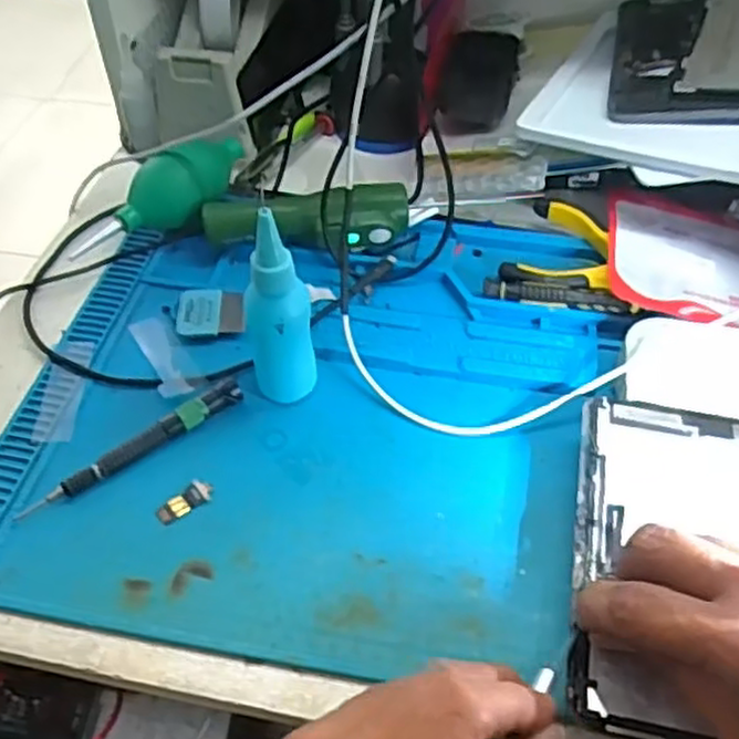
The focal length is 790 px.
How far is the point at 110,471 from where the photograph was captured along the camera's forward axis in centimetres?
41.8

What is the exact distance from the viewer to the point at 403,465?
16.88 inches

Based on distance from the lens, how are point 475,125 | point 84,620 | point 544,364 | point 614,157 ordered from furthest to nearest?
point 475,125
point 614,157
point 544,364
point 84,620

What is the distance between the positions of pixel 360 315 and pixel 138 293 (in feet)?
0.49

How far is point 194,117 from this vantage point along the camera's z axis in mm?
578

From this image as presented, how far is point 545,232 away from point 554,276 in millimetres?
67

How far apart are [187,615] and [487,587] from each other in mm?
145

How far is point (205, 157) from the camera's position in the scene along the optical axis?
1.744 feet

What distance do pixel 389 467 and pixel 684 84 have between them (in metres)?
0.35

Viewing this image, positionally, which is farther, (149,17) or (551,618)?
(149,17)

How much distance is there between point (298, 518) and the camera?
0.41 meters

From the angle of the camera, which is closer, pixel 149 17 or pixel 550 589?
pixel 550 589

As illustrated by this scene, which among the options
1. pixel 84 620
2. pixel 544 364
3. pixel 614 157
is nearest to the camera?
pixel 84 620

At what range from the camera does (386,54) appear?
0.63m

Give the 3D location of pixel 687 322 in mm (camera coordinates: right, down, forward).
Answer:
(185, -27, 456)

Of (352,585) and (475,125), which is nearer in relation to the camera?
(352,585)

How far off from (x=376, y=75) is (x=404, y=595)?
42.5 cm

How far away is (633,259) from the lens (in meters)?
0.51

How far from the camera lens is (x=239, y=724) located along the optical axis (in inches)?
15.44

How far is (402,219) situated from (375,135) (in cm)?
13.1

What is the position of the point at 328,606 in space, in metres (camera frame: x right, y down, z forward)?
(-0.020, 0.114, 0.376)

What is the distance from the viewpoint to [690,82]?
0.55 meters

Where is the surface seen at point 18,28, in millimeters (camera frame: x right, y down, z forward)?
(-991, -963, 2216)
